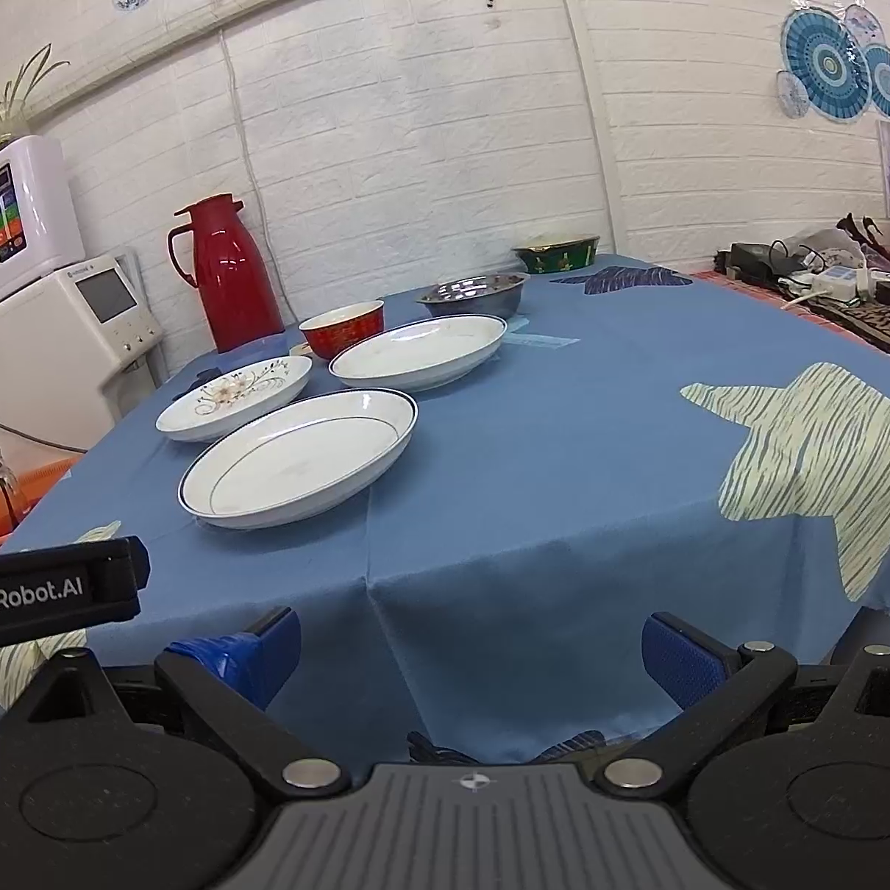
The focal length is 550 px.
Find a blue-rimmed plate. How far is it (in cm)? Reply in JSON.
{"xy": [301, 458], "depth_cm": 39.4}
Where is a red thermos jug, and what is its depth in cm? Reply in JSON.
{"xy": [228, 273], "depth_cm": 85.7}
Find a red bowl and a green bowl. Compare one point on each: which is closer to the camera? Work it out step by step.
Red bowl: at (342, 329), depth ≈ 58.8 cm
Green bowl: at (557, 252), depth ≈ 87.5 cm
Comparison: 58.8 < 87.5
Closer: red bowl
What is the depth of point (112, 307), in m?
0.811
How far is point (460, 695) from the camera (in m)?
0.285
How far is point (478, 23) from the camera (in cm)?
78.3
